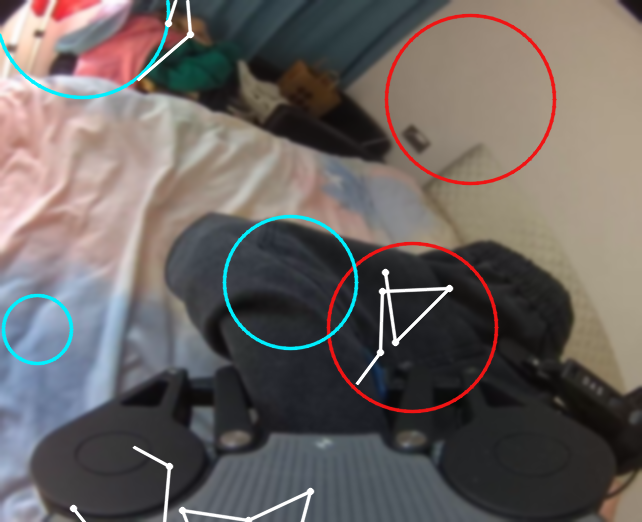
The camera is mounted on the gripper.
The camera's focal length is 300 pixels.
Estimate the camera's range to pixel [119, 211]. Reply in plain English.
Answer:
Pixel [119, 211] sits about 0.305 m away.
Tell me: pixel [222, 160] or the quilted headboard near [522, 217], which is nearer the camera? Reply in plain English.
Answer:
Going with pixel [222, 160].
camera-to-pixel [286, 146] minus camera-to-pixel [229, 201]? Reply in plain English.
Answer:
Roughly 0.252 m farther from the camera.
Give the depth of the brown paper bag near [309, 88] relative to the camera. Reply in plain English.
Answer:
Roughly 1.408 m.
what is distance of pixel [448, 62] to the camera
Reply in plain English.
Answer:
That's 1.321 m.
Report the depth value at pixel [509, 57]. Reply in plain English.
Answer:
About 1.078 m.
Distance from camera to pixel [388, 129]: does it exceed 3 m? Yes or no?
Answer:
no
